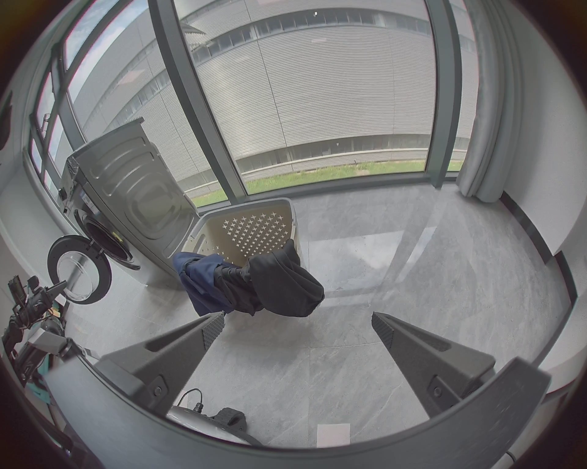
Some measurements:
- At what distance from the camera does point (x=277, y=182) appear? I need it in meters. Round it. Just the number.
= 1.16
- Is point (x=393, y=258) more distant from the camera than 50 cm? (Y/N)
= Y.
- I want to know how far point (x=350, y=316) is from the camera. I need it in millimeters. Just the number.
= 544
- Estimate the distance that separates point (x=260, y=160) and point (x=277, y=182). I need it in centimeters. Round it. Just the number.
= 21
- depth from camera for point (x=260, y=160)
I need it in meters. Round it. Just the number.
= 1.03
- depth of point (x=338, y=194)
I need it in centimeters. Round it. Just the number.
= 108
